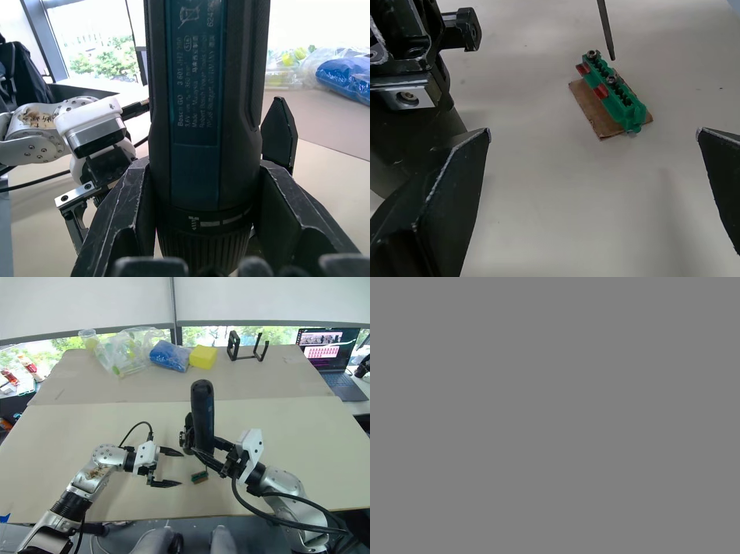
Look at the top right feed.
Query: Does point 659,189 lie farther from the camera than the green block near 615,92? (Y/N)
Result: N.
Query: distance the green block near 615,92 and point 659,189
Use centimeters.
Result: Somewhere around 5.0 centimeters.
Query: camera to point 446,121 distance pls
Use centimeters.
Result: 12.5 centimeters or so.
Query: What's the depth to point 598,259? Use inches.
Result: It's 4.3 inches away.
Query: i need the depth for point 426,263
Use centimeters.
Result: Roughly 6.4 centimeters from the viewpoint.
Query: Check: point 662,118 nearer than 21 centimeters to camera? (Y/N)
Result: Y.
